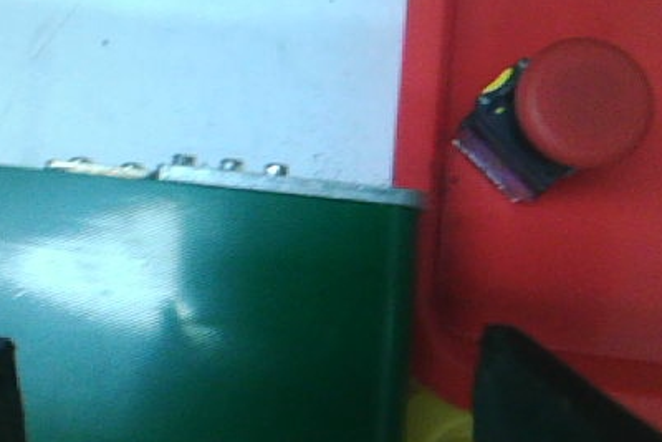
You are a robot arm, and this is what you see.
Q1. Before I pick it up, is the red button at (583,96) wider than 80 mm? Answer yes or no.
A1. No

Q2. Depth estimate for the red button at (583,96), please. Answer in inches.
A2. 9.1 in

